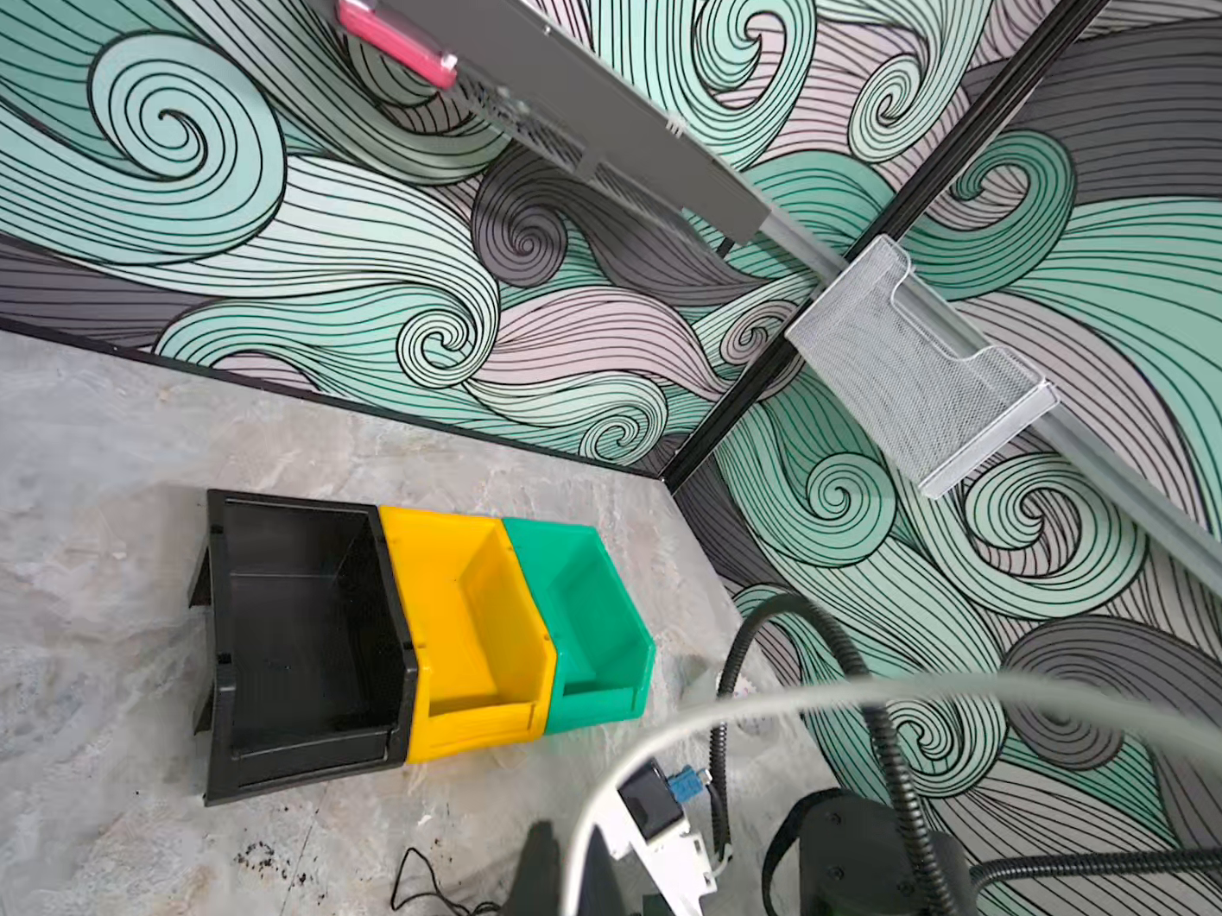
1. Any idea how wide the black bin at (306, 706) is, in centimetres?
roughly 11.9 cm
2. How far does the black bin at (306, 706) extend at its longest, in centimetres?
It comes to about 18.3 cm.
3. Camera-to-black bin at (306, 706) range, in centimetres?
41.6 cm or so.
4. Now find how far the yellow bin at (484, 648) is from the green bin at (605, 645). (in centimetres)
The distance is about 12.8 cm.
